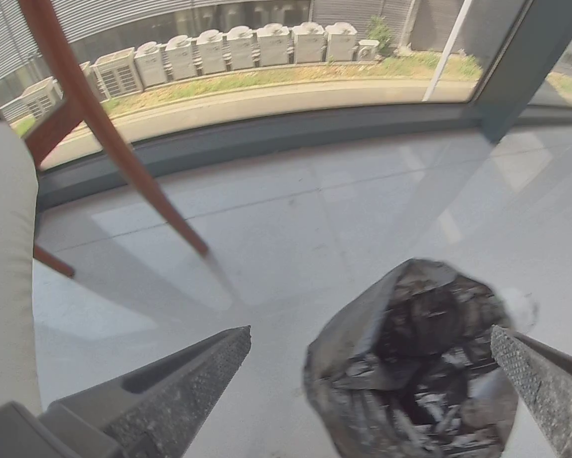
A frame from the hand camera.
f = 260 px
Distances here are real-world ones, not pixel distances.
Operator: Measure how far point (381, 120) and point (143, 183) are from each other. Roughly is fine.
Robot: roughly 24 inches
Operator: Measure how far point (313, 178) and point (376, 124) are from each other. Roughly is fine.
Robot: roughly 10 inches
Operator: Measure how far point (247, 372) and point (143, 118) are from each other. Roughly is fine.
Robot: roughly 24 inches
